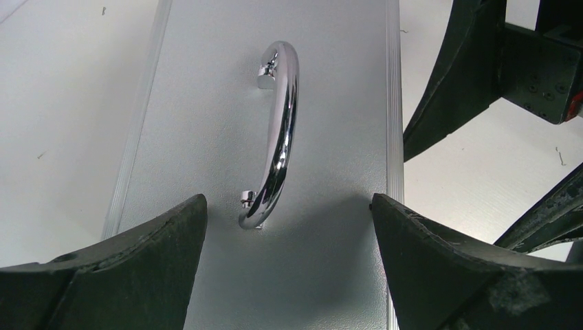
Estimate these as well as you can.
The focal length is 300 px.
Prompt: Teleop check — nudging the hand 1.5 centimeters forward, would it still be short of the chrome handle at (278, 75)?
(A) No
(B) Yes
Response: B

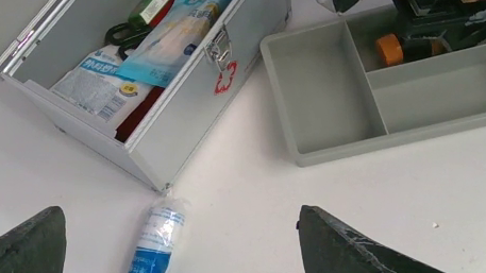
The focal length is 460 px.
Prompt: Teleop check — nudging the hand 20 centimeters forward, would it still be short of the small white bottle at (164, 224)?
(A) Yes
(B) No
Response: B

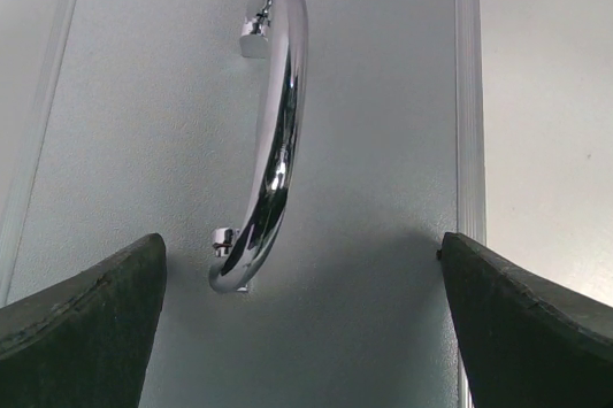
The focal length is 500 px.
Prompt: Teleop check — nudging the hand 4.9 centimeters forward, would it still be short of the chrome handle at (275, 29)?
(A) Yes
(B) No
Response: B

